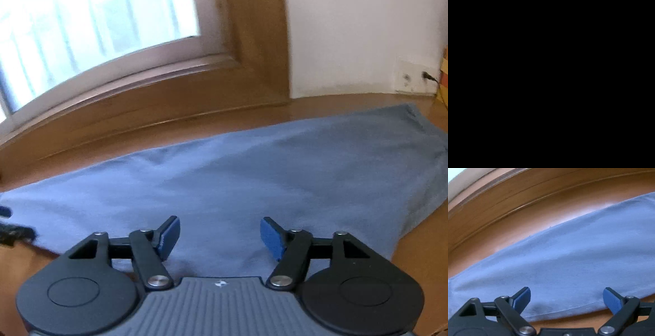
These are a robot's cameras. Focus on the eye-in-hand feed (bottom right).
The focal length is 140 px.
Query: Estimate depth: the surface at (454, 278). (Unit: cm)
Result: 23.3 centimeters
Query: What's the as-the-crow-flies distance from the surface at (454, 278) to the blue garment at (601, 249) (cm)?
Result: 28.3 centimeters
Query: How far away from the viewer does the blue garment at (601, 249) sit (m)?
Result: 0.162 meters
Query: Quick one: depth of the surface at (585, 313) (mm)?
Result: 143 millimeters
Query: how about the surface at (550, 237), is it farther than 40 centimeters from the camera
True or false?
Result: false
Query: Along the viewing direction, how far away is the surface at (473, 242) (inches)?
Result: 10.6 inches
